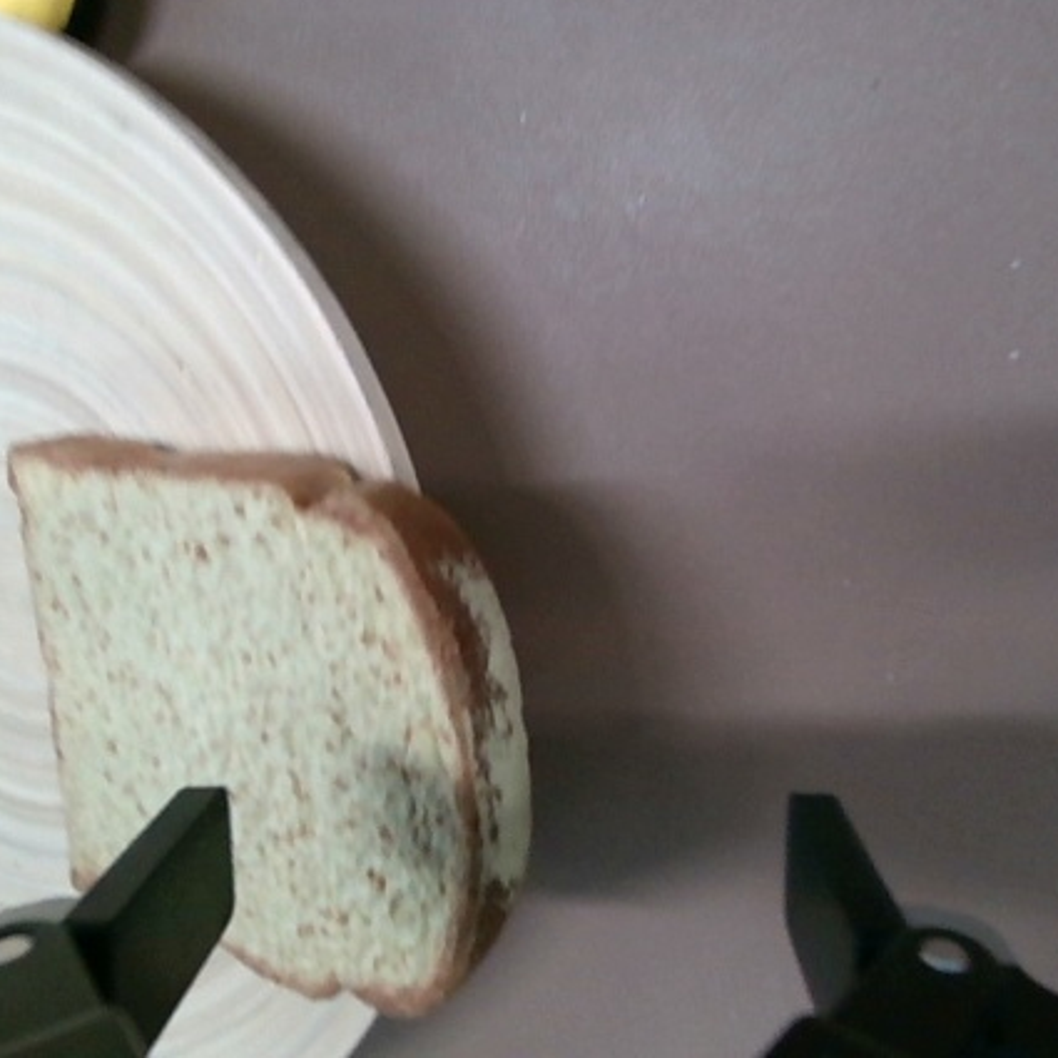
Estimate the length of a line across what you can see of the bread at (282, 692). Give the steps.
Physical size ~ 10.9 cm
Opposite edges: (245, 455), (329, 993)
Size in the image = sqrt((329 - 245)**2 + (993 - 455)**2) = 545 px
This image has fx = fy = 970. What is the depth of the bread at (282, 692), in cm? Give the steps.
Depth = focal length * physical size / size in the image = 970 * 10.9 / 545 = 19.4 cm
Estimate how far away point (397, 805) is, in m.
0.17
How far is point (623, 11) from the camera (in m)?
0.20
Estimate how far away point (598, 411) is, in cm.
21.3
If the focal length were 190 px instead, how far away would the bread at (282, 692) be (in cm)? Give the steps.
Depth = focal length * physical size / size in the image = 190 * 10.9 / 545 = 3.8 cm
